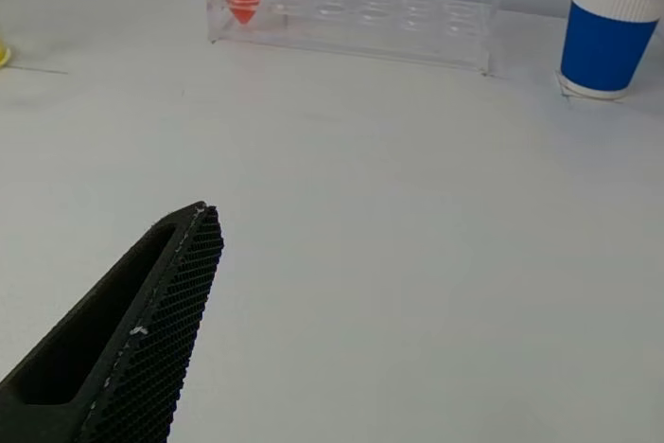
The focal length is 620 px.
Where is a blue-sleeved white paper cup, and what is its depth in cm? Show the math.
Location: (613, 9)
Edges: (567, 23), (650, 37)
Size in the image = √((650 - 567)² + (37 - 23)²) = 84 px
True size ≈ 6.3 cm
Distance = focal length · true size / size in the image = 620 · 6.3 / 84 = 46.5 cm
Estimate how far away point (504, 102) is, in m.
0.481
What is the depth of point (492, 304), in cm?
30.5
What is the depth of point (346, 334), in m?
0.279
